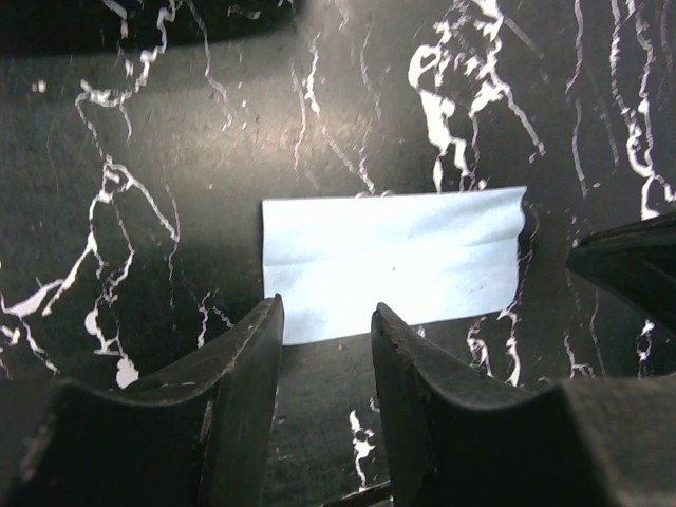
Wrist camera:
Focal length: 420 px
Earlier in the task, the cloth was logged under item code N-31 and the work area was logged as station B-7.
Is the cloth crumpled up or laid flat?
Laid flat
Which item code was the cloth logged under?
The cloth was logged under item code N-31.
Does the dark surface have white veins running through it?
Yes, it does.
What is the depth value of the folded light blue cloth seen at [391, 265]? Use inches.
8.0 inches
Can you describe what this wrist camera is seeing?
A pale blue rectangular cloth lies on a dark surface with white, marble-like veins. Black gripper fingers reach in from the bottom of the view, and another dark shape juts in from the right edge.
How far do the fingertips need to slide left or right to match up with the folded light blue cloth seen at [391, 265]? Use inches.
right by 1.2 inches
